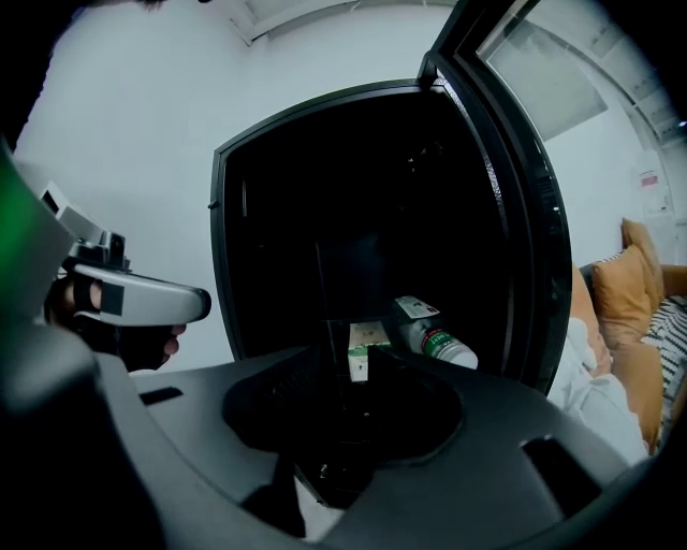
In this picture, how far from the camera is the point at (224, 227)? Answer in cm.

19.5

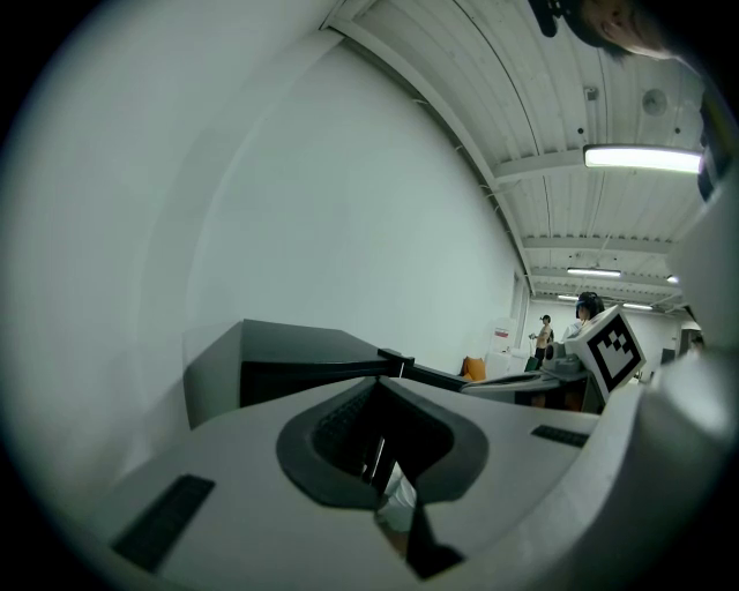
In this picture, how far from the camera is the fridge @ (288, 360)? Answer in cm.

27.6

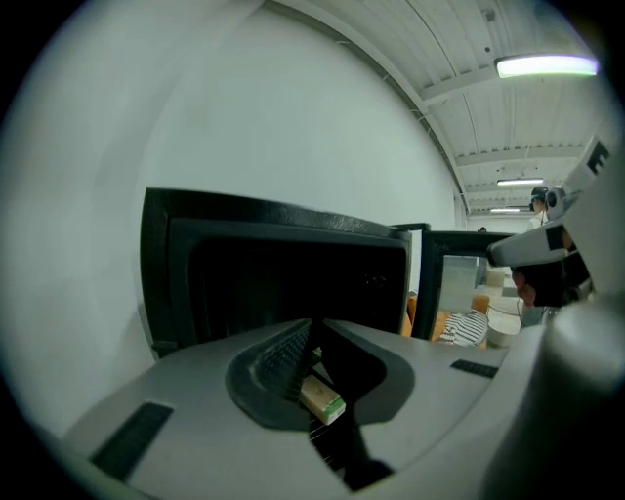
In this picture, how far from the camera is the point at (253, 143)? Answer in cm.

40.1

